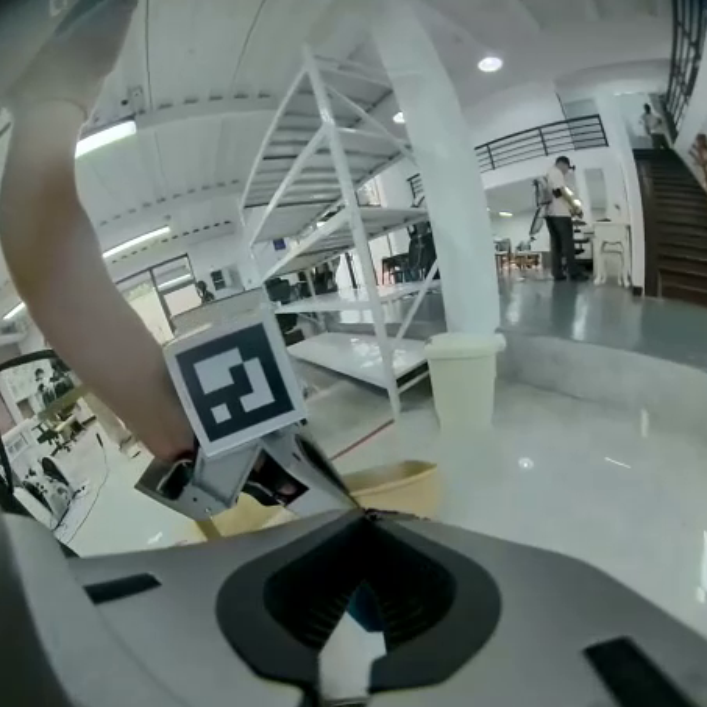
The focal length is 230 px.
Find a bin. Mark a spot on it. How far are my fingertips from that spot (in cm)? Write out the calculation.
Where the fingertips would meet: at (350, 498), depth ≈ 10.7 cm
Bin: at (464, 381), depth ≈ 91.0 cm
Forward = object depth − fingertip depth = 91.0 − 10.7 = 80.3 cm
Right of the fingertips ≈ 40.9 cm
Down from the fingertips ≈ -7.7 cm
Total distance = √(forward² + right² + down²) = √(80.3² + 40.9² + (-7.7)²) = 90.4 cm
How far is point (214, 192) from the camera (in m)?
2.70
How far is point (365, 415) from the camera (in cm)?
136.4
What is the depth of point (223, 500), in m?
0.14
